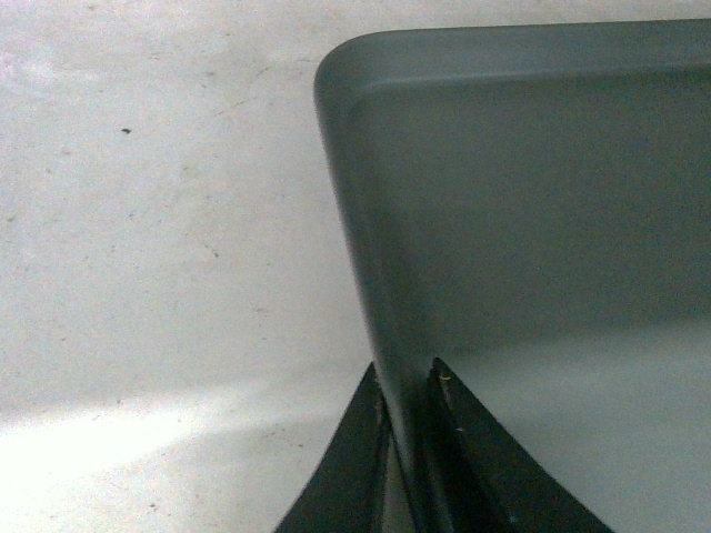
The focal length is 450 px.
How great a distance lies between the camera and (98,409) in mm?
104

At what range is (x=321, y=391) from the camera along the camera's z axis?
10.7 centimetres

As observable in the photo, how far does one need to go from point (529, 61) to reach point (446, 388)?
0.482ft

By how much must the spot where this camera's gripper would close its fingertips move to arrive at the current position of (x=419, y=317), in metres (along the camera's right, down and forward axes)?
(0.005, -0.012, 0.013)

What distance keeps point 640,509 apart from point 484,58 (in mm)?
152

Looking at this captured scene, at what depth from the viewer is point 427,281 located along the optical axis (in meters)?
0.120

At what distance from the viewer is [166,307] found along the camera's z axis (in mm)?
119

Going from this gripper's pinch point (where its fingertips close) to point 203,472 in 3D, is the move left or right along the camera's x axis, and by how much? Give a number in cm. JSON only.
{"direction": "left", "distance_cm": 4.3}

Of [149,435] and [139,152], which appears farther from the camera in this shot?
[139,152]

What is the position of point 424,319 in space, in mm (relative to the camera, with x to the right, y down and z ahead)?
(15, 11, 113)

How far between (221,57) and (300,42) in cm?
3.4

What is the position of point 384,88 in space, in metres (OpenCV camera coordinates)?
(0.008, -0.068, 0.163)

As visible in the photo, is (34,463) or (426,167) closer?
(34,463)

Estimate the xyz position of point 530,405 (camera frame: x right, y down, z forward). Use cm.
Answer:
(3.8, 3.0, 10.1)

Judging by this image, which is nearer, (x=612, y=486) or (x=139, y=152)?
(x=612, y=486)

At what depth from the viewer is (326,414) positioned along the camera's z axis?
104mm

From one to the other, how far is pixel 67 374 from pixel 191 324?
0.099 feet

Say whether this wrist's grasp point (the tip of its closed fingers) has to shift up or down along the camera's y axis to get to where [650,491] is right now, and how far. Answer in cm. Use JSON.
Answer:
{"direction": "down", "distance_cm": 2.3}

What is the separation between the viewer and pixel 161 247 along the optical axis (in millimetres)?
129

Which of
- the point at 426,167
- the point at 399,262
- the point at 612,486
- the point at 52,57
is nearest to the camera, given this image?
the point at 612,486

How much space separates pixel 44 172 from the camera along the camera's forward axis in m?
0.141

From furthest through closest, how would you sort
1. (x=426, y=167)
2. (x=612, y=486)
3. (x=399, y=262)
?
(x=426, y=167), (x=399, y=262), (x=612, y=486)

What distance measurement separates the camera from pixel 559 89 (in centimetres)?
17.4

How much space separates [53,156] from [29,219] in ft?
0.090

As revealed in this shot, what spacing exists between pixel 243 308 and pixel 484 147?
9.6cm

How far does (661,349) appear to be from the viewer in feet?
0.368

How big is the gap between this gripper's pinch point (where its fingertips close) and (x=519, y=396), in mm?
28
